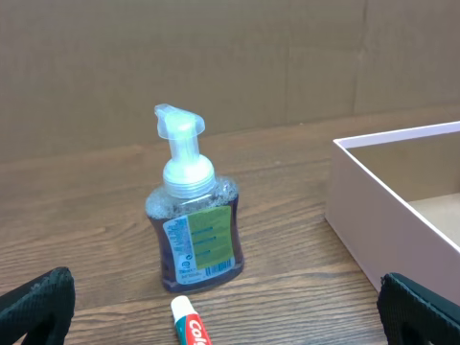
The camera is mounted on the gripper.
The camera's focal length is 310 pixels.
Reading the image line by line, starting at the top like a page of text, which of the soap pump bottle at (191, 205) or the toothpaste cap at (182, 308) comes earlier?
the soap pump bottle
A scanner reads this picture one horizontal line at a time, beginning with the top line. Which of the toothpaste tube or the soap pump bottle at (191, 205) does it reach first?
the soap pump bottle
